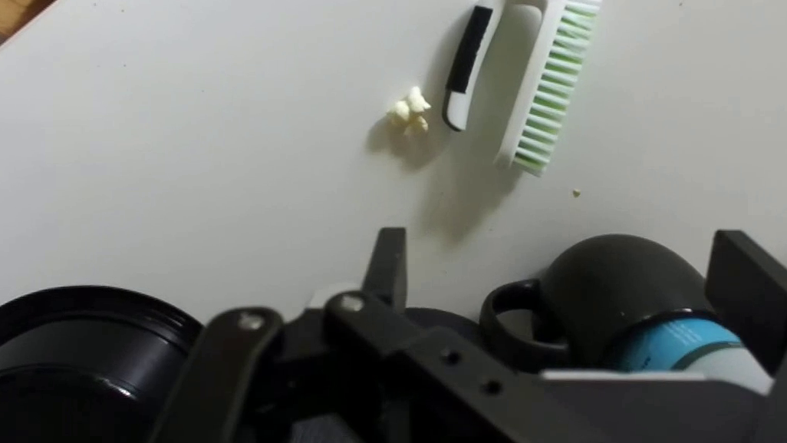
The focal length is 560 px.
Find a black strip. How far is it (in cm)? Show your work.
Location: (478, 24)
Edge pixels: (454, 91), (482, 7)
Size in the image = √((482 − 454)² + (91 − 7)²) = 89 px
Real size ≈ 4.7 cm
Distance from the camera = focal length × real size / size in the image = 560 × 4.7 / 89 = 29.6 cm
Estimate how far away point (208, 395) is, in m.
0.09
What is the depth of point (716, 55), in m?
0.34
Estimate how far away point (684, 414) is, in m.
0.09
